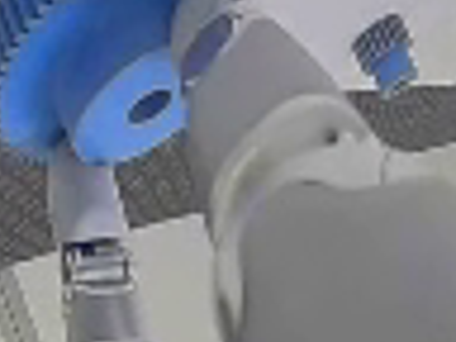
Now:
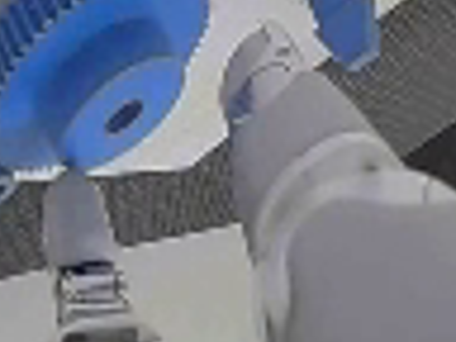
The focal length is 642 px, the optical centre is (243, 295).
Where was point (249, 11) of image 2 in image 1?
out of view
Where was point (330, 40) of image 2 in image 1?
out of view
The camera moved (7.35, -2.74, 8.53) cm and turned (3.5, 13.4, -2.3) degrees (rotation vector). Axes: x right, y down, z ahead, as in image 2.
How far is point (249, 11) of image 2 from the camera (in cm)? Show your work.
Same point in image 1: out of view, so can't triangulate
Depth ~ 19.3 cm
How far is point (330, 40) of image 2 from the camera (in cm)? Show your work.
Same point in image 1: out of view, so can't triangulate
Depth ~ 19.9 cm
